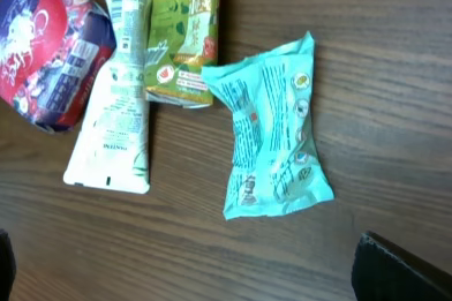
Left or right of the claw is the cream tube located at [108, 163]?
Left
Would the tool's pointing direction hit within 1 inch of the packet located at [262, 87]? (yes/no)
No
The packet located at [262, 87]: how far in front of the fingers, along the direction the hand points? I need it in inches.
About 7.1 inches
Measured only along the gripper's pointing direction, how far away from the fingertips is the cream tube located at [108, 163]? I need it in inches.
About 8.4 inches
